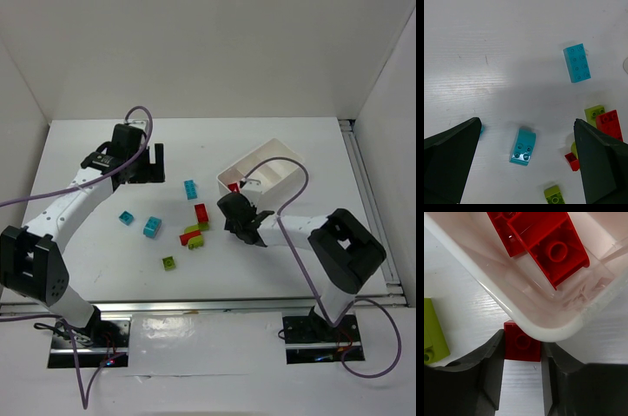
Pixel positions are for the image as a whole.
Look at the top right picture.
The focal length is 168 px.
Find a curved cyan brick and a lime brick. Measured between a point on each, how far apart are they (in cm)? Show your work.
Curved cyan brick: pixel (524, 146), depth ≈ 28.2 cm
Lime brick: pixel (594, 112), depth ≈ 30.6 cm
Difference across the image ≈ 14.0 cm
Depth difference = 30.6 − 28.2 = 2.4 cm
Distance = √(difference across the image² + depth difference²) = √(14.0² + 2.4²) = 14.2 cm
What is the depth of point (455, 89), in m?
0.29
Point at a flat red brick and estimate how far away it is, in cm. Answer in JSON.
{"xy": [609, 124], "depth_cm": 27.4}
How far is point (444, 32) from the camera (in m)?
0.28
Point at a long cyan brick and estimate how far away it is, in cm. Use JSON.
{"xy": [578, 63], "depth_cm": 29.2}
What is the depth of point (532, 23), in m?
0.29
